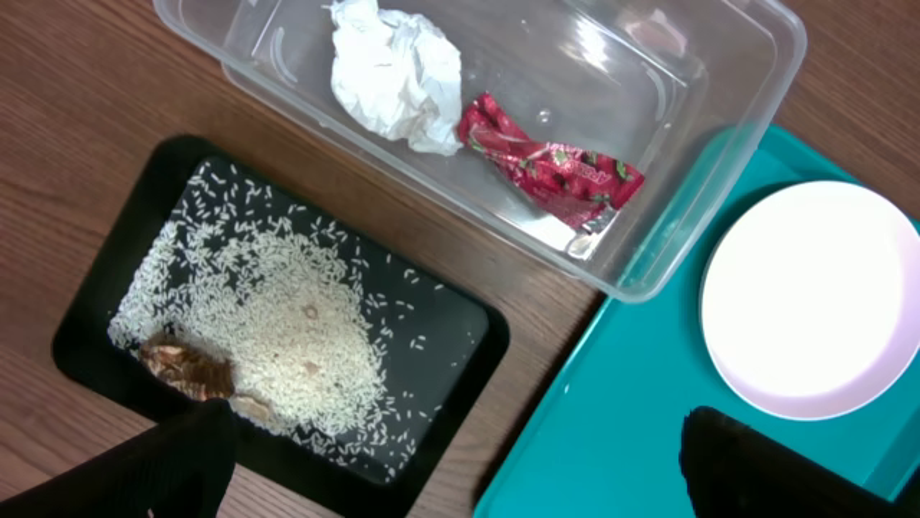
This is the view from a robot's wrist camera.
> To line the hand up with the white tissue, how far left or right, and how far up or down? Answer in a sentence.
Shift 4.2 centimetres left and 5.7 centimetres up.
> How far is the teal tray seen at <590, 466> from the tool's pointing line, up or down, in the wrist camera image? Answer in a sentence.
Jog 24.6 centimetres down.
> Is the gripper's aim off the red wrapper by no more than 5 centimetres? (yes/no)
No
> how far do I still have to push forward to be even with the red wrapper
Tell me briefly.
22.8 centimetres from the fingertips.
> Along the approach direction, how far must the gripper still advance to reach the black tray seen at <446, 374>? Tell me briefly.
21.8 centimetres in the pointing direction.
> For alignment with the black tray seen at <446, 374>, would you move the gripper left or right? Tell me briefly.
Left, judging by the image.
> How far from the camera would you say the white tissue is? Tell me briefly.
30.4 centimetres or so.
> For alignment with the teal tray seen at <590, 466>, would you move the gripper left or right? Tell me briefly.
Right, no doubt.
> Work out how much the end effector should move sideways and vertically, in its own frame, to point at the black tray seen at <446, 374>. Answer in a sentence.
Go 1.2 centimetres left and 16.9 centimetres down.
